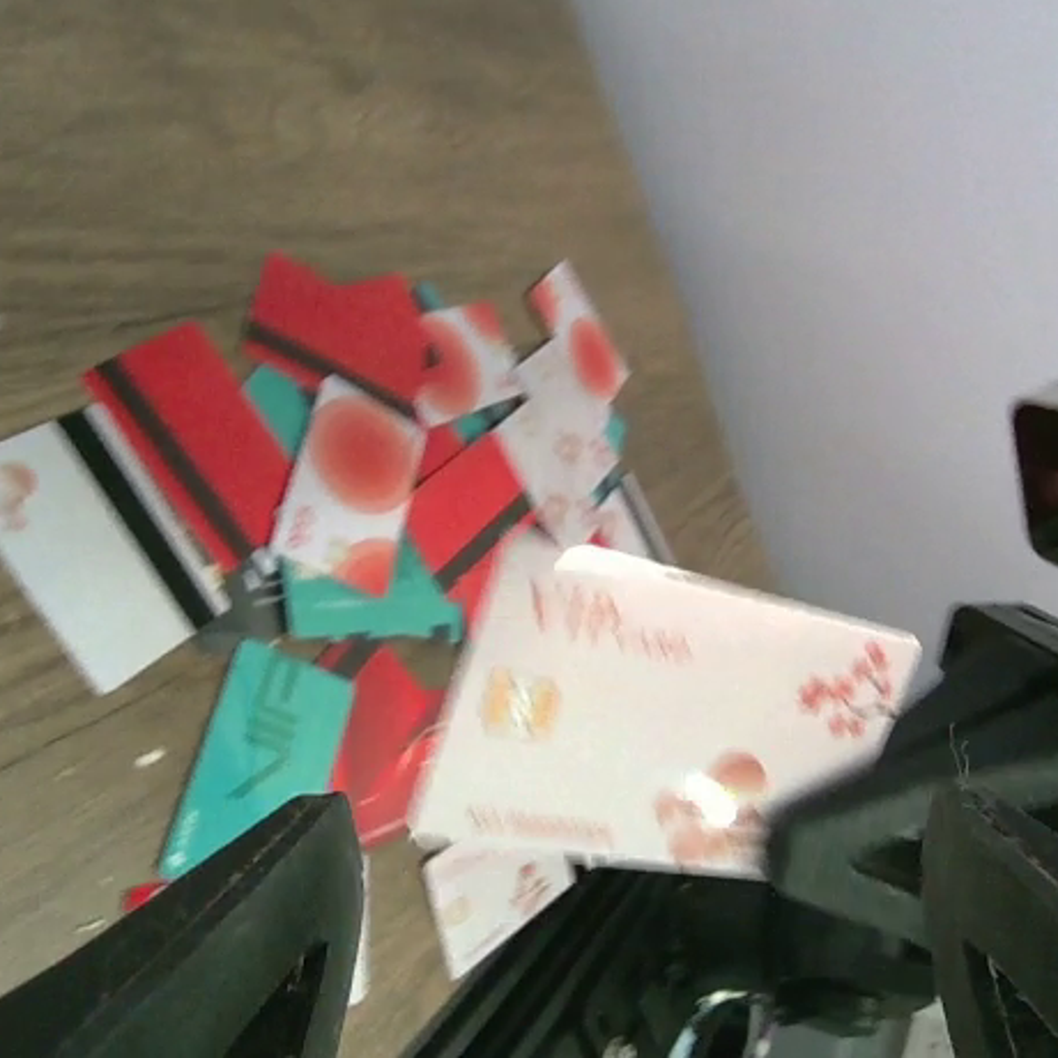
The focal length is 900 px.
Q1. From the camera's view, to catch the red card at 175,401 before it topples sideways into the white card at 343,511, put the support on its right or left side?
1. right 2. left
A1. 1

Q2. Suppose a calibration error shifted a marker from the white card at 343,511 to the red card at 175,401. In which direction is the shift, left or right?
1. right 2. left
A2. 2

